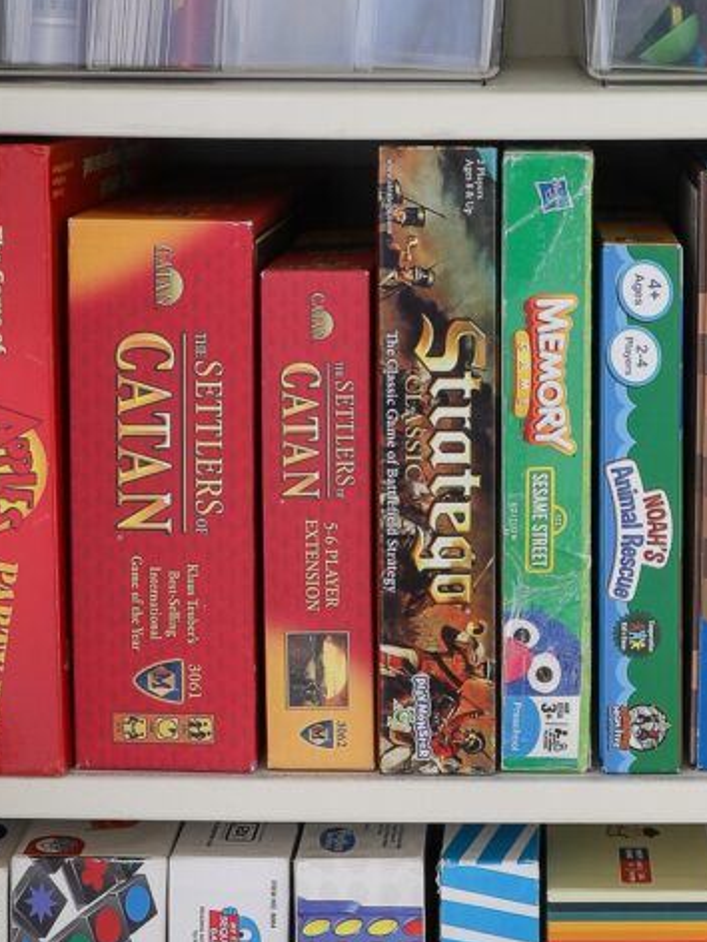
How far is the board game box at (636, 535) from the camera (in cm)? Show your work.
Opposite edges: (643, 225), (639, 775)
True size ≈ 28.9 cm
Size in the image = √((643 − 639)² + (775 − 225)²) = 550 px
Focal length ≈ 2090 px
Distance from the camera = focal length × true size / size in the image = 2090 × 28.9 / 550 = 109.8 cm
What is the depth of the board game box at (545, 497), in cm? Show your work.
Opposite edges: (549, 148), (545, 771)
True size ≈ 32.4 cm
Size in the image = √((549 − 545)² + (771 − 148)²) = 623 px
Distance from the camera = focal length × true size / size in the image = 2090 × 32.4 / 623 = 108.7 cm
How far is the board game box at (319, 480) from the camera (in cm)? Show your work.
Opposite edges: (316, 251), (323, 771)
True size ≈ 27.4 cm
Size in the image = √((323 − 316)² + (771 − 251)²) = 520 px
Distance from the camera = focal length × true size / size in the image = 2090 × 27.4 / 520 = 110.1 cm
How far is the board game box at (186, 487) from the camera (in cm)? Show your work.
Opposite edges: (171, 203), (171, 771)
True size ≈ 29.9 cm
Size in the image = 771 − 203 = 568 px
Distance from the camera = focal length × true size / size in the image = 2090 × 29.9 / 568 = 110.0 cm
